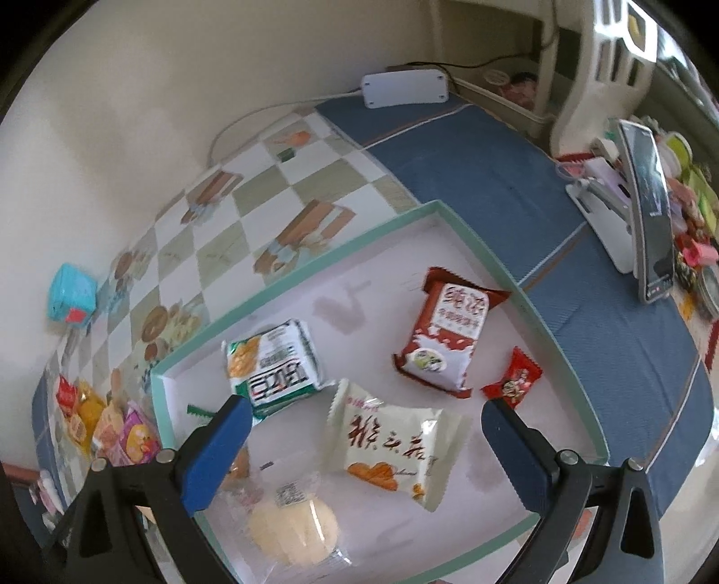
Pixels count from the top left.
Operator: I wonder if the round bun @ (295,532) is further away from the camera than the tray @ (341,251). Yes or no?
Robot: No.
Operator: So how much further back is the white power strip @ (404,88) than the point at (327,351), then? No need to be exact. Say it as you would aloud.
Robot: Three inches.
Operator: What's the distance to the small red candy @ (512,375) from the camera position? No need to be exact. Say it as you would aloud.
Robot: Six inches.
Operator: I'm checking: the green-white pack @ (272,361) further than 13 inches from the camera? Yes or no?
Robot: No.
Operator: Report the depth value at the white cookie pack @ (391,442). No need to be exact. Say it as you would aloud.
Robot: Six inches.
